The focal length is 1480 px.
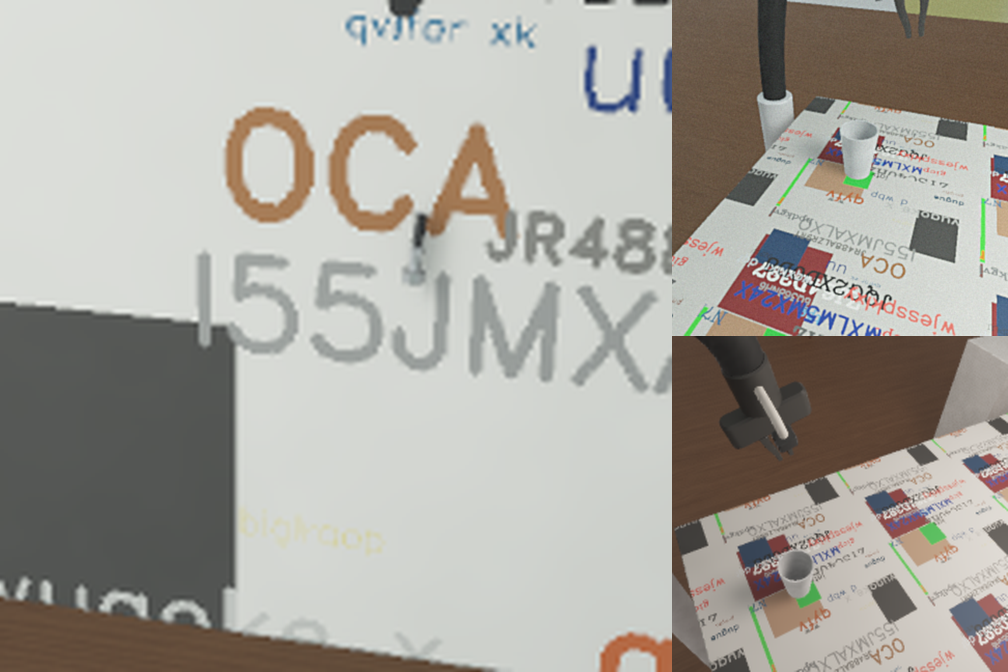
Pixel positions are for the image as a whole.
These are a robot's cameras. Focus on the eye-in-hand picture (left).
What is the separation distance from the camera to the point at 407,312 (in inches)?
13.91

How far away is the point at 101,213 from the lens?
14.34 inches

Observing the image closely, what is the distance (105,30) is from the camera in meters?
0.349

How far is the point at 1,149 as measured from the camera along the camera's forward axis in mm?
365

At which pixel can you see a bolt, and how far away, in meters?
[415, 252], 0.344 meters
